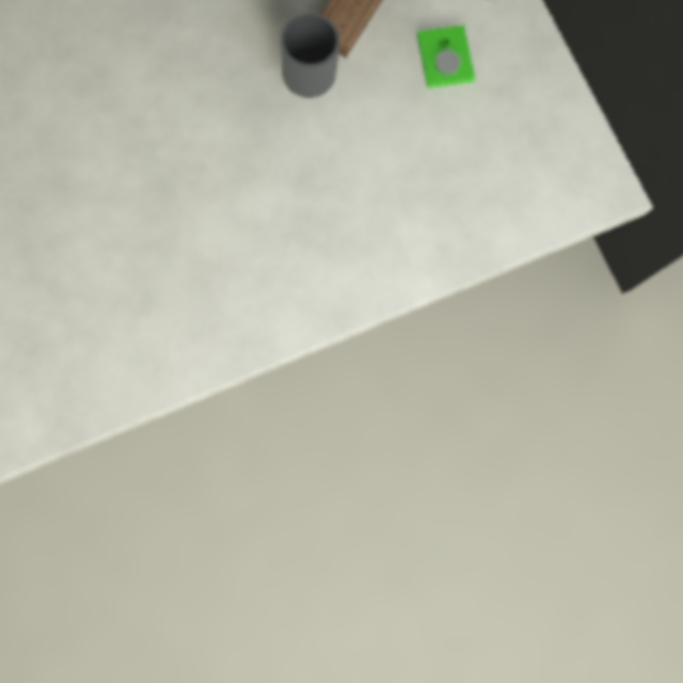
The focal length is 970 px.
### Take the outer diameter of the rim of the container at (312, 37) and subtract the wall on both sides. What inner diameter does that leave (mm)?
56 mm

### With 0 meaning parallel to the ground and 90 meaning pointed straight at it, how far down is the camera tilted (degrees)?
80°

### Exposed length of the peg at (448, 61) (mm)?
9 mm

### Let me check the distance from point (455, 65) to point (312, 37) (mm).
162 mm

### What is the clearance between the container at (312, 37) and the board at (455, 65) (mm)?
97 mm

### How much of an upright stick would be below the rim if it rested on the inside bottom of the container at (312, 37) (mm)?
71 mm

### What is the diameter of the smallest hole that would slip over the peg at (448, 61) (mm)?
27 mm

